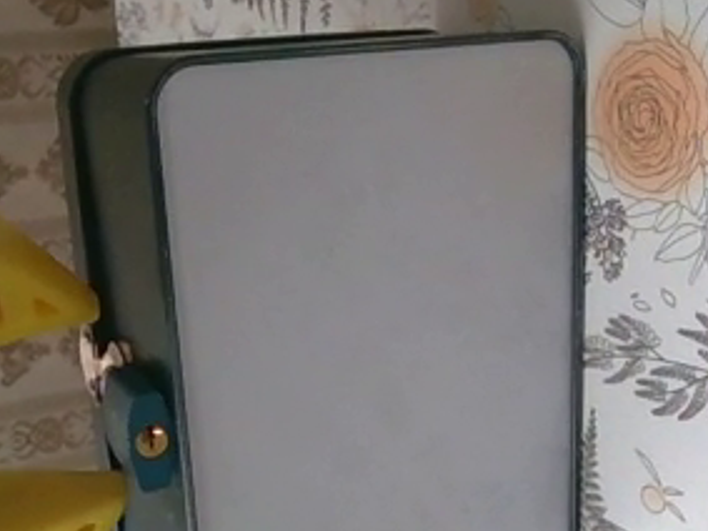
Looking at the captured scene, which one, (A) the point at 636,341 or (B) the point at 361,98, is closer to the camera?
(B) the point at 361,98

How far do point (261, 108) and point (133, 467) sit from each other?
0.293 feet

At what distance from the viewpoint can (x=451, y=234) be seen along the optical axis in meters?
0.258

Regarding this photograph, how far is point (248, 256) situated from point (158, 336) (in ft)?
0.093

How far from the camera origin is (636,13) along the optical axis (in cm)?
25.1

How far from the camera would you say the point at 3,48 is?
2.361 feet

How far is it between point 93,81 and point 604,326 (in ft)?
0.509

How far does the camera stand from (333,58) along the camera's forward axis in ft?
0.755

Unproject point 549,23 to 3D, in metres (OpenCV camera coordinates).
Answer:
(0.055, -0.069, 0.282)

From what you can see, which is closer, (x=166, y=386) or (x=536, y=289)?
(x=166, y=386)

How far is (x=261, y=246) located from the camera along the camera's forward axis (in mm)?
229

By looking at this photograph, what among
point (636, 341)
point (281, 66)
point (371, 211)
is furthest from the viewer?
point (636, 341)

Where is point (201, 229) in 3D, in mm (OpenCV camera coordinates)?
(-35, -8, 220)

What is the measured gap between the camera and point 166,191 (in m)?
0.215

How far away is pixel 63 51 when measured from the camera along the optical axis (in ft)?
2.428

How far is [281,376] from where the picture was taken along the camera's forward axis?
0.238 m

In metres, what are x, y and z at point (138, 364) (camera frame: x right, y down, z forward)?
(-0.055, 0.025, 0.247)

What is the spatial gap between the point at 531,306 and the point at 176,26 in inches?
14.20

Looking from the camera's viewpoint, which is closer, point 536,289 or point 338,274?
point 338,274

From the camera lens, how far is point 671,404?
261mm

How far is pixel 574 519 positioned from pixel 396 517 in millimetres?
69

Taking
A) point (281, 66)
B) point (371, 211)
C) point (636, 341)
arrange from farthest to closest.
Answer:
point (636, 341) > point (371, 211) > point (281, 66)

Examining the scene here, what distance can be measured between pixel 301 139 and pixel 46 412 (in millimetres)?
616
